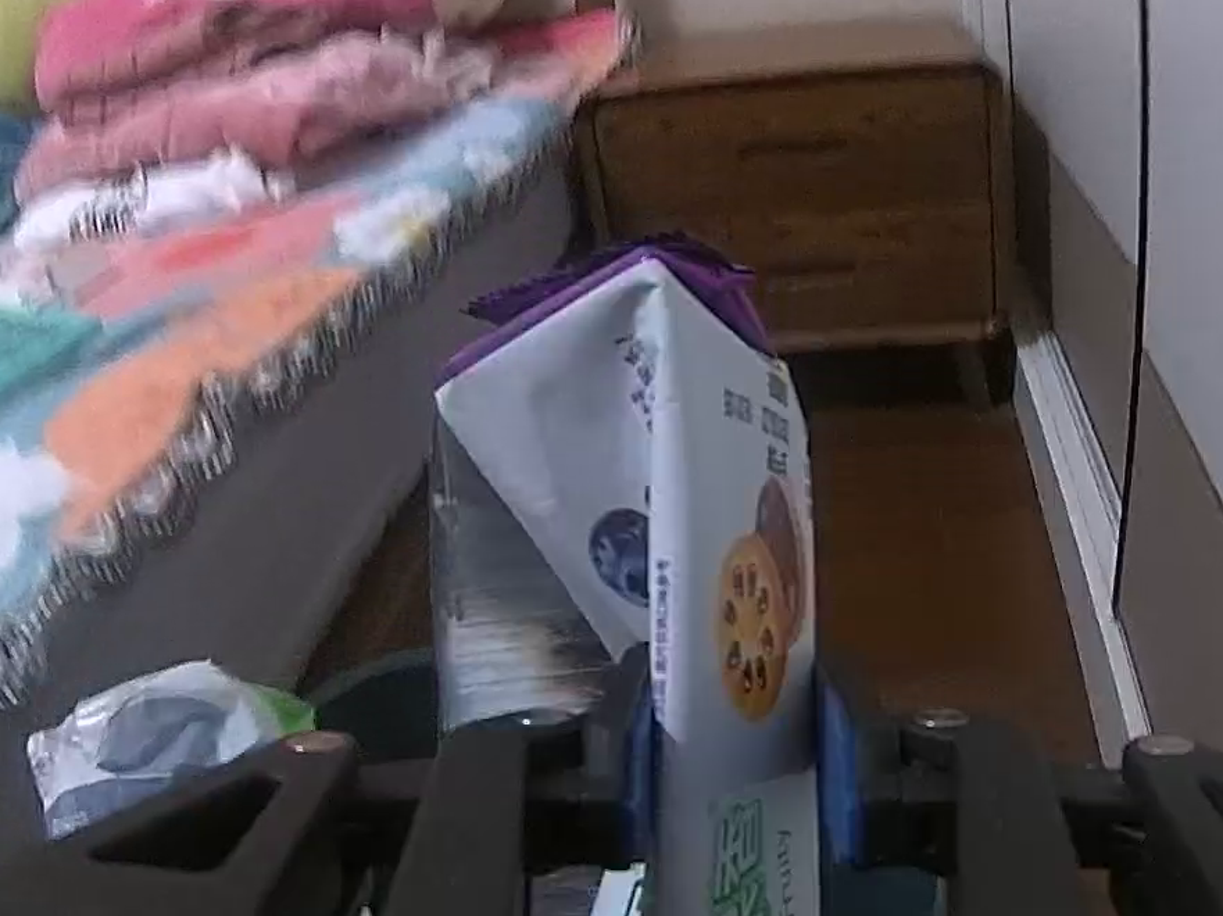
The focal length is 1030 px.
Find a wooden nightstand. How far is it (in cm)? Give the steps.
Location: (810, 196)
Opposite edges: (591, 196), (1010, 178)
Span in the image = √((1010 - 591)² + (196 - 178)²) = 419 px
Actual span ≈ 48.7 cm
Distance = focal length · actual span / span in the image = 1030 · 48.7 / 419 = 119.7 cm
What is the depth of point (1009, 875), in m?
0.068
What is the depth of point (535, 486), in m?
0.139
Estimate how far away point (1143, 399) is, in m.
0.699
